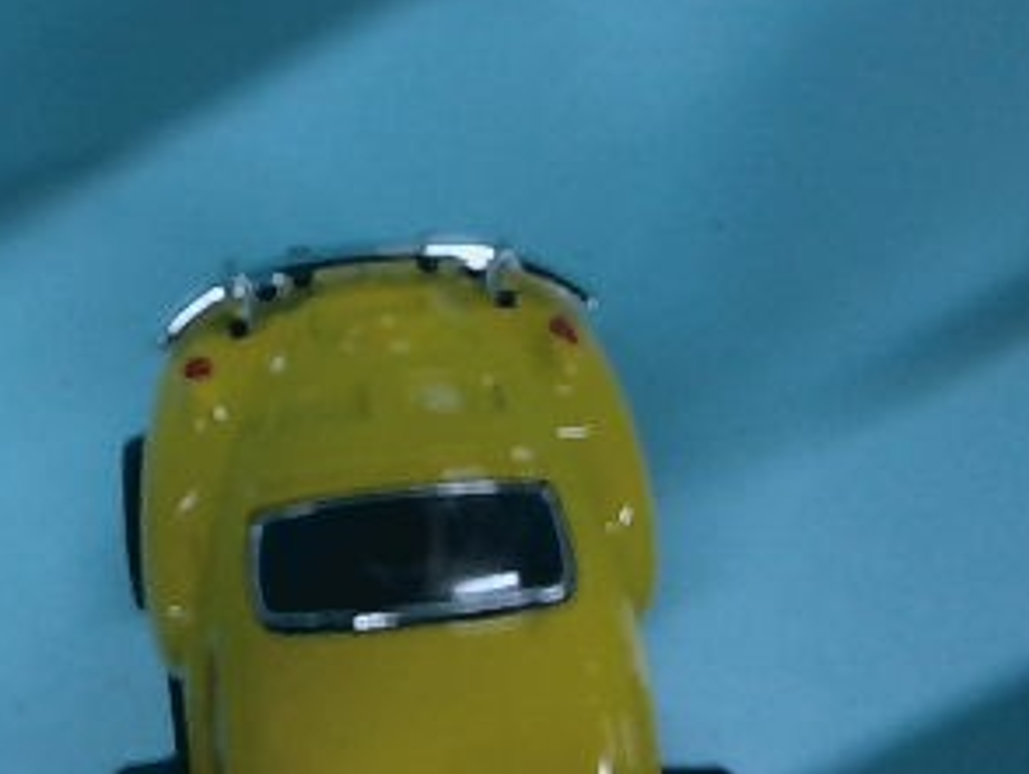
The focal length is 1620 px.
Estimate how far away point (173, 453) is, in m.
0.146
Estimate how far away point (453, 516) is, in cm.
13.8
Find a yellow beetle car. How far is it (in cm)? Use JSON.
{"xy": [386, 481], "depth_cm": 13.9}
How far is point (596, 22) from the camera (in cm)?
17.1
